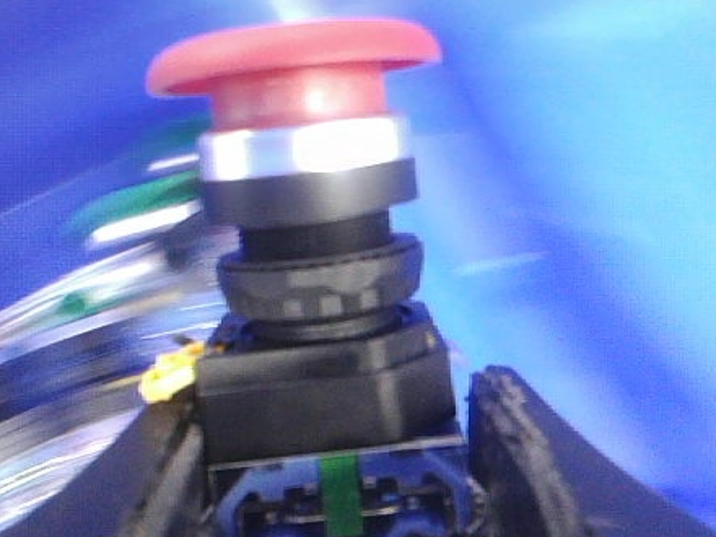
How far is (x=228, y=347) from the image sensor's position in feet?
0.34

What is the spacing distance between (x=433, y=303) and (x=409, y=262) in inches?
9.52

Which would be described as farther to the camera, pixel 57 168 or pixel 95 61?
pixel 57 168

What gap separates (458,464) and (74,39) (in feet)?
0.79

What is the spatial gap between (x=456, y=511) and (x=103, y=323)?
26.0cm

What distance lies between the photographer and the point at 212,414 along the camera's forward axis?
0.10 m

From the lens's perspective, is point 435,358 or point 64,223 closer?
point 435,358

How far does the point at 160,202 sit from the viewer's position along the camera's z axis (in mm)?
351

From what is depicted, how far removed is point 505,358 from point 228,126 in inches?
10.01

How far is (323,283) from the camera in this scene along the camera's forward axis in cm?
9.9

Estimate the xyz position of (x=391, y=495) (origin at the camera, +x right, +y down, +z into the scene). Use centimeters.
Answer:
(0.4, 2.9, 10.3)

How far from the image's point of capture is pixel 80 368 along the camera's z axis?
1.069 feet

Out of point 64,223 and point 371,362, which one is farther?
point 64,223

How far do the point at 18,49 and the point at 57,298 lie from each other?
113 mm

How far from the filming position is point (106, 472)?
84 mm

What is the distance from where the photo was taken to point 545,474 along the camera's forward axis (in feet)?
0.28

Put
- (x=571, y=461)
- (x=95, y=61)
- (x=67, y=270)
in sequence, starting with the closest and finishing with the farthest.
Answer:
(x=571, y=461) → (x=95, y=61) → (x=67, y=270)

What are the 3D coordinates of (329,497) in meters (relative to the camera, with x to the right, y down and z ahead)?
(-0.004, 0.029, 0.102)

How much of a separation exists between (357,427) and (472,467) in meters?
0.02

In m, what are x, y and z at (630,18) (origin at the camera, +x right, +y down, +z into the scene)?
(0.130, -0.119, 0.383)

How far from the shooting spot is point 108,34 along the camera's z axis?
0.29m

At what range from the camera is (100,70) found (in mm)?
308

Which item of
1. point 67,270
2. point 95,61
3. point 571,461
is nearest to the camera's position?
point 571,461
